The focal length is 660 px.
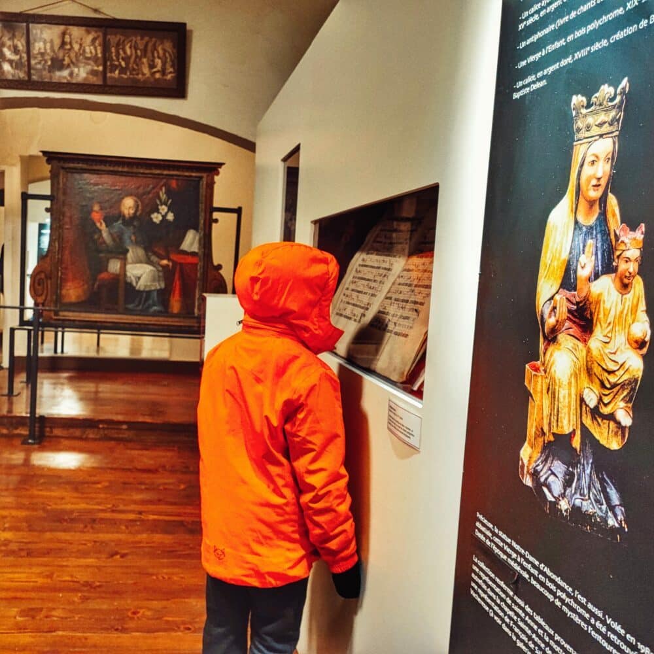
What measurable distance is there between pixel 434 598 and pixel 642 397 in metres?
0.76

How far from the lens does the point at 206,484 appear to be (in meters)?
1.81

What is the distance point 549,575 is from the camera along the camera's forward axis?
841 mm

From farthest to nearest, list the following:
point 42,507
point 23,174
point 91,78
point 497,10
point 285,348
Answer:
1. point 23,174
2. point 91,78
3. point 42,507
4. point 285,348
5. point 497,10

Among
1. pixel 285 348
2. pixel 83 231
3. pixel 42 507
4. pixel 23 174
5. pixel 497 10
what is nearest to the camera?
pixel 497 10

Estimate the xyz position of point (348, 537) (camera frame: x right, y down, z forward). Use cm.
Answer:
(6, 54, 167)

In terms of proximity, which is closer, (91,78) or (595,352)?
(595,352)

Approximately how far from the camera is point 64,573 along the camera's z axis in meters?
3.01

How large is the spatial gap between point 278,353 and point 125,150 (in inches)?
267

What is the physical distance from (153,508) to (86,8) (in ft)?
11.6

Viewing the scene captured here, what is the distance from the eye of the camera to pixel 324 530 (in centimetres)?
164

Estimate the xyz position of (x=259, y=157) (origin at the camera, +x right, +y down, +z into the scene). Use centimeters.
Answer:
(-46, -116, 450)

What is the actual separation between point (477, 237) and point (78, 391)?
232 inches

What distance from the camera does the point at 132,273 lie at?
5766 millimetres

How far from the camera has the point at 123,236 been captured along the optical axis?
5.79 metres

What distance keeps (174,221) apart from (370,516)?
14.9 feet

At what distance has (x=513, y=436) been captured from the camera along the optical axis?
3.10 ft

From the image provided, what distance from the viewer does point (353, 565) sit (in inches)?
67.6

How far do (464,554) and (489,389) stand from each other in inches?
11.9

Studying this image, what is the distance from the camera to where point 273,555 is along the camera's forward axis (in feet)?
5.54

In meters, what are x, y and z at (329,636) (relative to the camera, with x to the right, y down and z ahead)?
(0.01, 0.97, 2.05)

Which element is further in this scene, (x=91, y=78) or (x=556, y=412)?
(x=91, y=78)

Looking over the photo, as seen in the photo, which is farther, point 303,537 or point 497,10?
point 303,537
